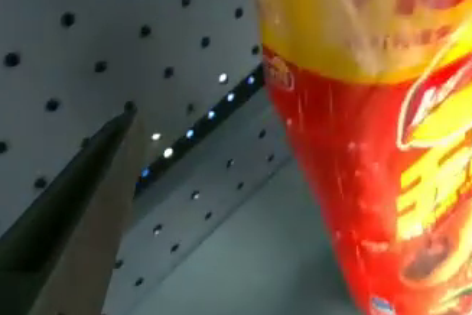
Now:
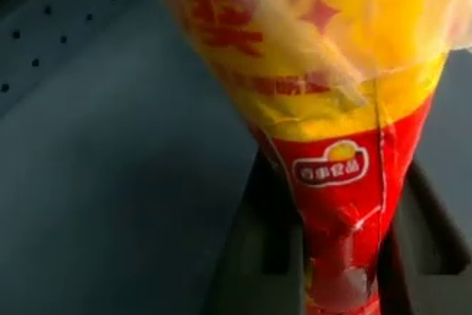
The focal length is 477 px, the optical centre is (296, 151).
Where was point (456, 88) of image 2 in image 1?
out of view
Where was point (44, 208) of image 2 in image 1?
[307, 310]
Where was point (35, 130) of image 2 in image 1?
[292, 213]
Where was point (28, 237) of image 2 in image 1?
out of view
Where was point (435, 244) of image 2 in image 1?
on the gripper
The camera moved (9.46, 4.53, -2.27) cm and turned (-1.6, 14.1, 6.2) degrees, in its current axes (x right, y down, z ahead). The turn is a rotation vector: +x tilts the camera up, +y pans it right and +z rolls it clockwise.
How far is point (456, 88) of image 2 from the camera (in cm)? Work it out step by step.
In image 1: out of view, so can't triangulate
Estimated depth ≈ 29.9 cm
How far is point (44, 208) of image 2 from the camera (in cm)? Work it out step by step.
In image 1: (307, 310)
Lens distortion: small
Without the rotation = (307, 310) rotated by (1.6, -14.1, -6.2) degrees = (205, 303)
Parallax in x = 205 − 44 = 161 px
Pixels from centre = 205 − 296 = -91 px
Depth = (focal length × move right − pixels from centre × move ahead) / parallax = (477 × 9.46 − (-91) × (-2.27)) / 161 = (4512.42 − 206.57) / 161 = 4305.85 / 161 = 26.7 cm
